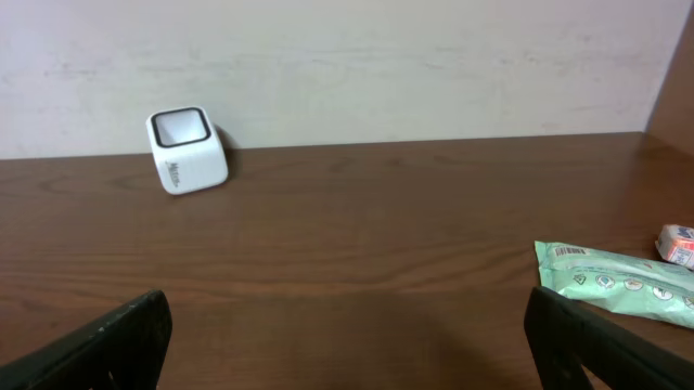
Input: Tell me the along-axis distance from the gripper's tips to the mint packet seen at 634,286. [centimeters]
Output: The approach depth from the fingertips to the mint packet seen at 634,286 is about 15.9 cm.
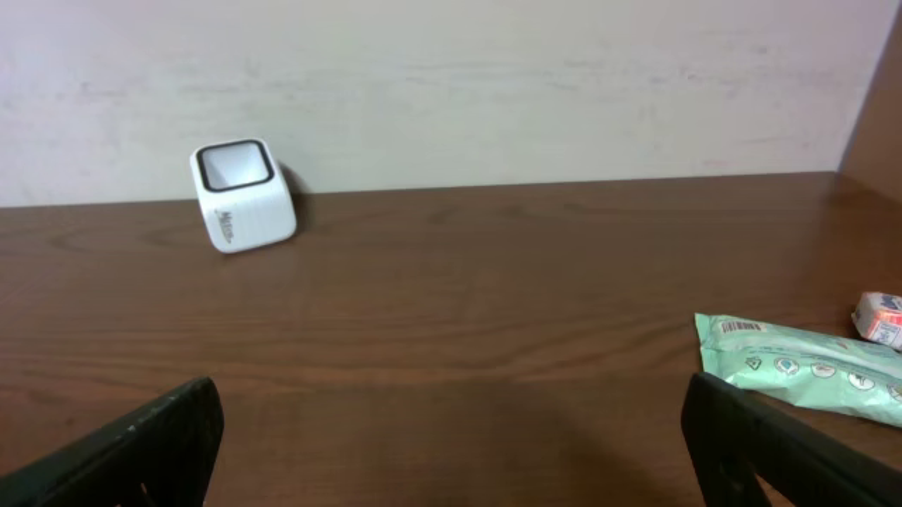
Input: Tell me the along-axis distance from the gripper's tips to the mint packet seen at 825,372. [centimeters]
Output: The approach depth from the fingertips to the mint packet seen at 825,372 is about 15.9 cm.
